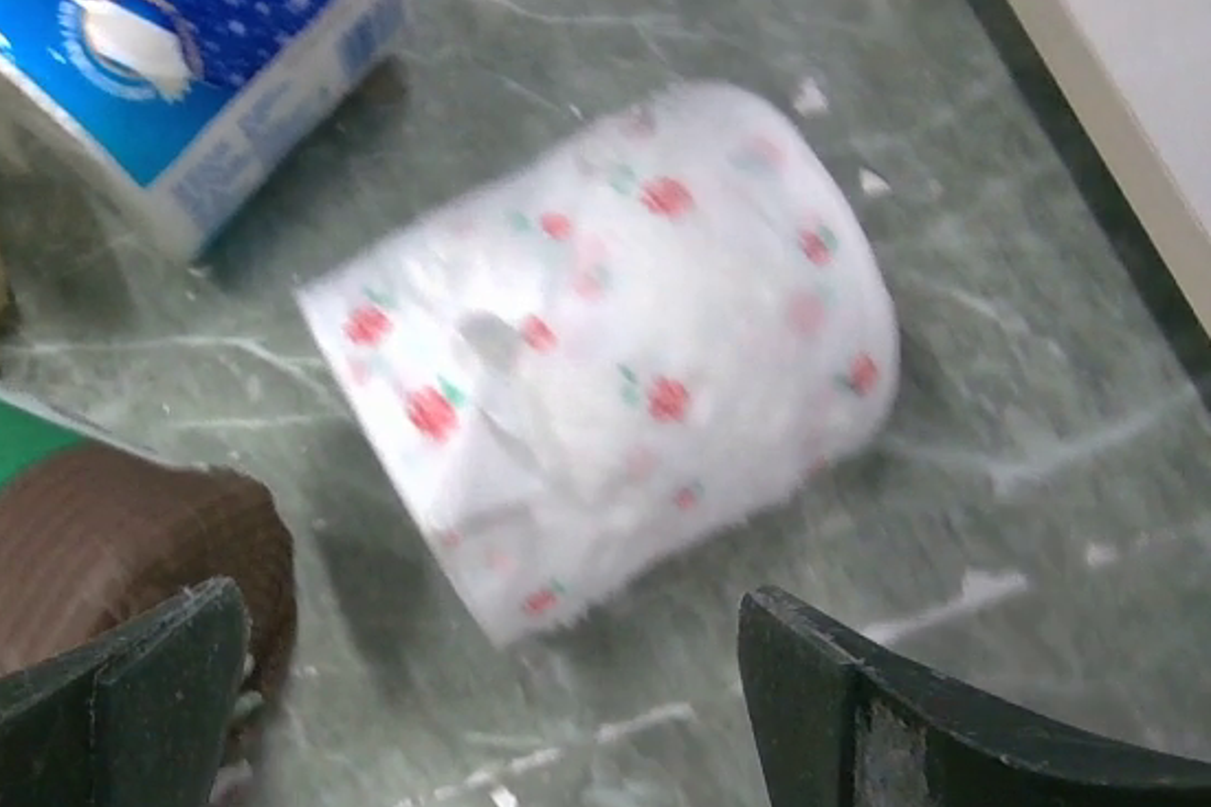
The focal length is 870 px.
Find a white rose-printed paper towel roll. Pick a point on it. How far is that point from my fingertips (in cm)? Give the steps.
Where the fingertips would meet: at (506, 595), depth: about 14.9 cm
White rose-printed paper towel roll: at (603, 359), depth: about 17.8 cm
Forward = object depth - fingertip depth = 17.8 - 14.9 = 2.9 cm
Right of the fingertips: about 1.9 cm
Down from the fingertips: about -4.5 cm
Straight-line distance = sqrt(forward^2 + right^2 + down^2) = sqrt(2.9^2 + 1.9^2 + (-4.5)^2) = 5.7 cm
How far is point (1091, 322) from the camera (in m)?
0.284
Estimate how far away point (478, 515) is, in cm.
17.7
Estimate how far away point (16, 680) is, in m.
0.100
